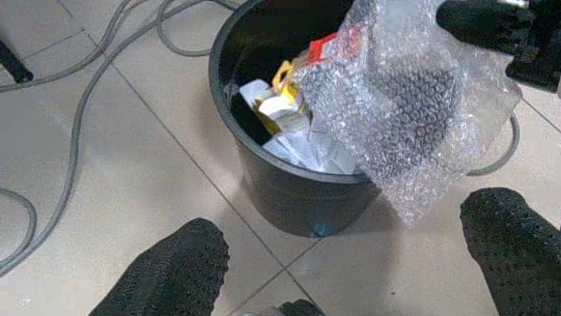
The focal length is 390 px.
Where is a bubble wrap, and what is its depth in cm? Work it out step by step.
Pixel: (417, 100)
Edge pixels: (350, 10), (486, 148)
Apparent size = √((486 - 350)² + (148 - 10)²) = 194 px
Real size ≈ 18.1 cm
Distance from the camera = focal length × real size / apparent size = 390 × 18.1 / 194 = 36.4 cm
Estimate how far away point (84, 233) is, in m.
0.586
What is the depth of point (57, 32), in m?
0.708
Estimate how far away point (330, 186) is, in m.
0.393
